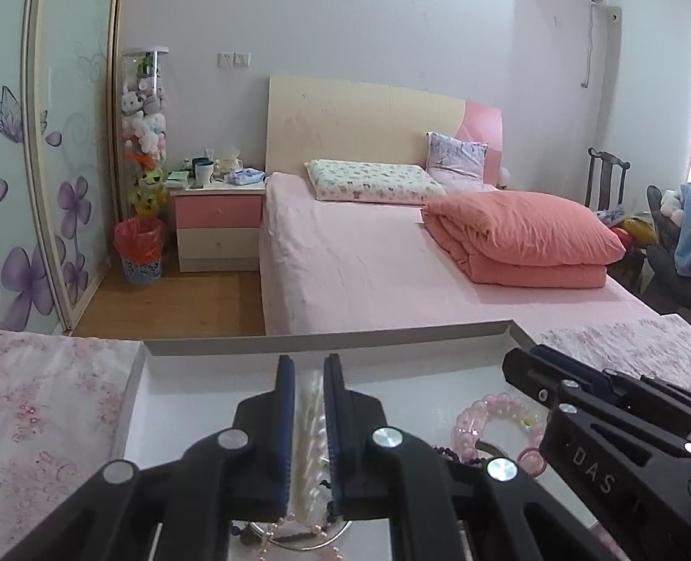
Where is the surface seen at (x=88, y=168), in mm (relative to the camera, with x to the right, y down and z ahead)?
(-1217, -540, 1415)

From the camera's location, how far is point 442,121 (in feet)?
6.719

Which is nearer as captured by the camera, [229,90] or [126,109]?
[126,109]

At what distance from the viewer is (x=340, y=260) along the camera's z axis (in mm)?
1175

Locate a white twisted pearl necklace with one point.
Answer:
(308,426)

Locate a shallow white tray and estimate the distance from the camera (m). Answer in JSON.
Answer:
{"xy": [313, 343], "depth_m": 0.282}

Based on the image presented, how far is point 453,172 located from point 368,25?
982 millimetres

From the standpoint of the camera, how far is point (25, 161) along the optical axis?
2.913 ft

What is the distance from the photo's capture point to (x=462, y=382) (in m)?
0.297

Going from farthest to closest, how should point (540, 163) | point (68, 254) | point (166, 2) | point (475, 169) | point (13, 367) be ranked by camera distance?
point (540, 163) > point (475, 169) > point (166, 2) > point (68, 254) > point (13, 367)

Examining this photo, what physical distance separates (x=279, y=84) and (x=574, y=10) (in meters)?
2.399

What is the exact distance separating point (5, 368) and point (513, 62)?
9.177ft

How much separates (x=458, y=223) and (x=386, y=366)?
109.7 centimetres

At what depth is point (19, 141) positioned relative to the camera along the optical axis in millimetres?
829

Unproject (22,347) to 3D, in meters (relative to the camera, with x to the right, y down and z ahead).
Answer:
(-0.291, 0.064, 0.241)

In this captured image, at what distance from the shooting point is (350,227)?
1420mm

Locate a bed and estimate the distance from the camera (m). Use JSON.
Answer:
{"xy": [371, 257], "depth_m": 1.223}

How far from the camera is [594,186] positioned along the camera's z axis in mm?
2155

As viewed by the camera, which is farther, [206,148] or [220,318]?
[206,148]

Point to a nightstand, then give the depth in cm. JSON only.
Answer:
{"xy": [220, 219], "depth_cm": 173.0}

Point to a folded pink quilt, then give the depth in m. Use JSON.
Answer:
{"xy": [522, 238], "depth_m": 1.080}

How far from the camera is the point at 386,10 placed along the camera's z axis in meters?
1.730
